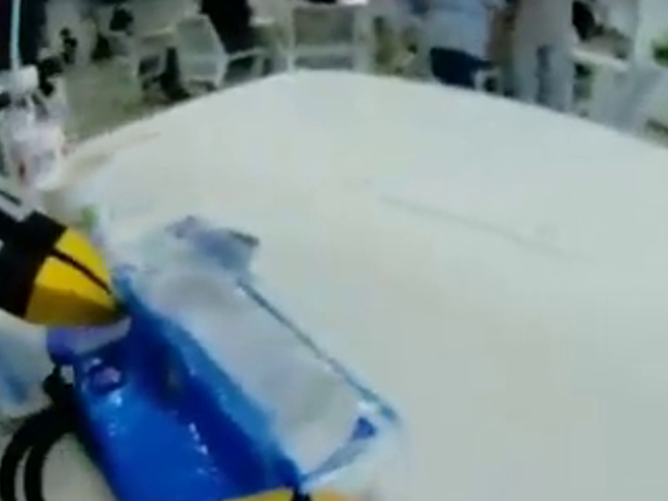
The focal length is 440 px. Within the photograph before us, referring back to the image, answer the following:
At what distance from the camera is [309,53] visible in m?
2.583

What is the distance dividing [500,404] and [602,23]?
570.0cm

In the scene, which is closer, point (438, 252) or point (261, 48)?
point (438, 252)

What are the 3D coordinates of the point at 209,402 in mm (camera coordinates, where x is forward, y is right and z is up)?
(146, -44, -54)

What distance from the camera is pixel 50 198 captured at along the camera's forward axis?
0.300 metres

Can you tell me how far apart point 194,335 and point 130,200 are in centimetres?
34.5

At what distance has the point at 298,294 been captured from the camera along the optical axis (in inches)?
12.19

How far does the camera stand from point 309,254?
1.154ft

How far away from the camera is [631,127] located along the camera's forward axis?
230.9 cm

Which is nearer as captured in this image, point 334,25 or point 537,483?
point 537,483

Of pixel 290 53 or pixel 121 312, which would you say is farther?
pixel 290 53

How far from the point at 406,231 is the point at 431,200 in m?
0.073

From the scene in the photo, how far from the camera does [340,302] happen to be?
302 mm

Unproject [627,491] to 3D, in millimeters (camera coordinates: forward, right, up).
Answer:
(170, 161, -120)

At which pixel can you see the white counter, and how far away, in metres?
(606, 331), 0.273 metres

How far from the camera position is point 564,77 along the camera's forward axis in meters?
2.294

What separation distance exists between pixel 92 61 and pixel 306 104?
492.6 centimetres

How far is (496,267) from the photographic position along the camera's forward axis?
339 millimetres
